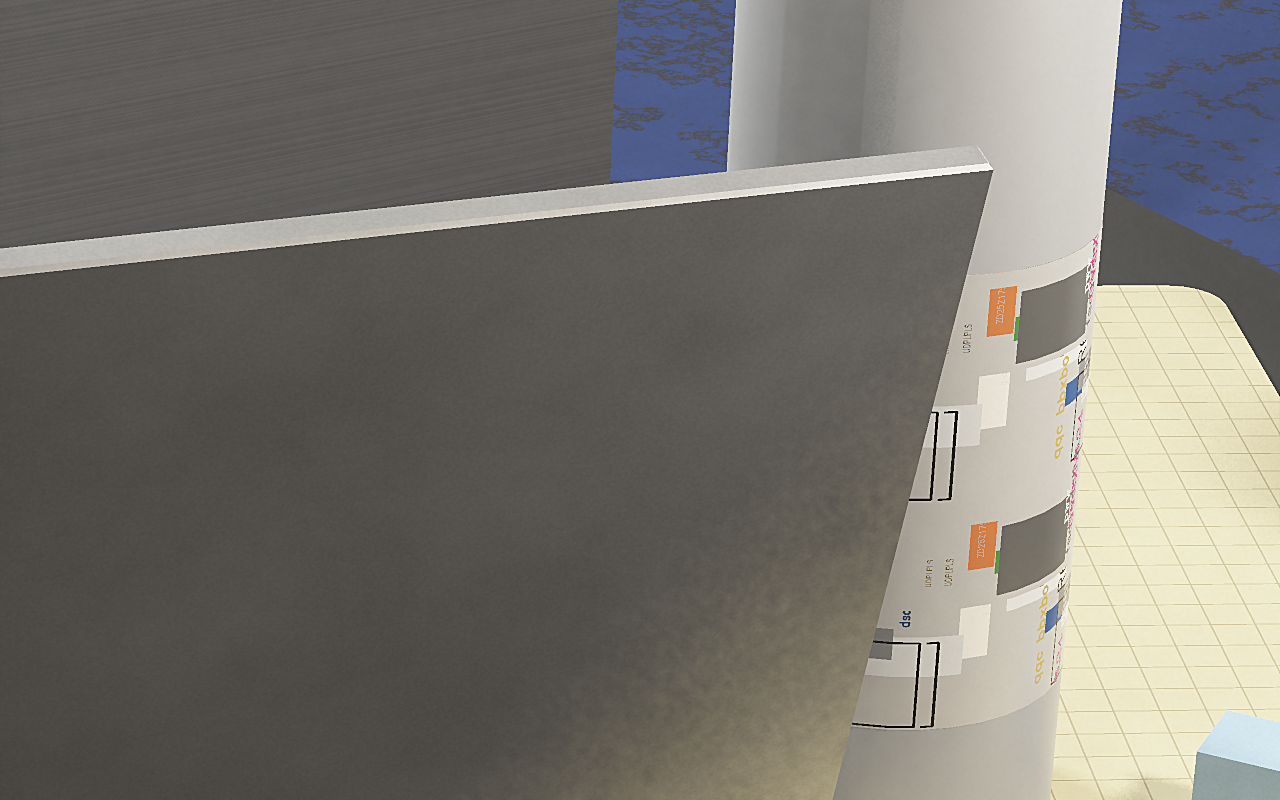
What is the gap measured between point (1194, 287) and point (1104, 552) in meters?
0.206

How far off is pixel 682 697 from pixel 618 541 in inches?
2.17

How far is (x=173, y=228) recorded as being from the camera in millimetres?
1706

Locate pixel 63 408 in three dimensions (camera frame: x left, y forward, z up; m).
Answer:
(0.111, 0.903, -0.002)

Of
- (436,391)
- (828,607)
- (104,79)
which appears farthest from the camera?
(104,79)

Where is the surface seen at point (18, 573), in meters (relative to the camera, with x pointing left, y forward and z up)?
(0.123, 0.928, -0.034)

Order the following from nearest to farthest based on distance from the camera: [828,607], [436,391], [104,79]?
[436,391] < [828,607] < [104,79]

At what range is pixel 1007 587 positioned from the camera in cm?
109.5

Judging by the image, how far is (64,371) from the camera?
897 mm

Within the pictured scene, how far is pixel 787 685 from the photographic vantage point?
1034 millimetres

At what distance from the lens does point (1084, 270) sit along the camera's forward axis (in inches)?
42.45

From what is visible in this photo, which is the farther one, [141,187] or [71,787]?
[141,187]

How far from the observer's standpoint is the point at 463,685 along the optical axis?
996 mm

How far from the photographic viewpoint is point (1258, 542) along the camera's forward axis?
51.12 inches

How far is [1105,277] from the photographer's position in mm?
1478

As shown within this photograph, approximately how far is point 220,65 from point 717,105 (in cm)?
237.6

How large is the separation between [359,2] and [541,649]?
0.752m

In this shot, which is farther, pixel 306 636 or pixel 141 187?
pixel 141 187

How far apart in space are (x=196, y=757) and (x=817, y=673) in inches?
5.63

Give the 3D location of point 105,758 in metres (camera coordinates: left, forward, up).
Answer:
(0.111, 0.972, -0.074)

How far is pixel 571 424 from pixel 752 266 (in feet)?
0.163

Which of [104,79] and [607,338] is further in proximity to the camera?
[104,79]

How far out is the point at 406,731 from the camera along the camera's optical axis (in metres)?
0.999
